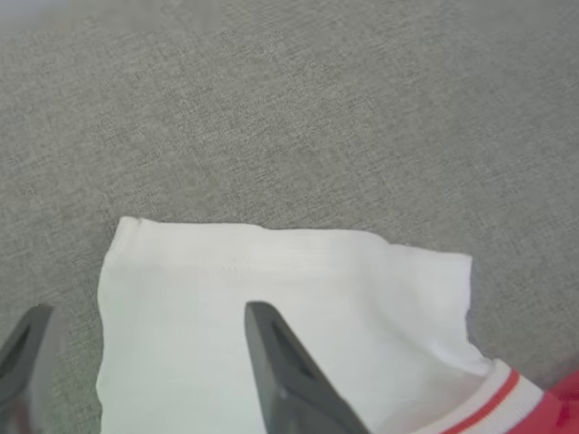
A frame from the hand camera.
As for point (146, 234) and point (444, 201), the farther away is point (444, 201).
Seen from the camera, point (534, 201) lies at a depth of 23.3 centimetres.
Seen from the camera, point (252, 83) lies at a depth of 23.5 centimetres.
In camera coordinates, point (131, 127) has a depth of 21.2 centimetres.
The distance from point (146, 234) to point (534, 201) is 16.6 centimetres.
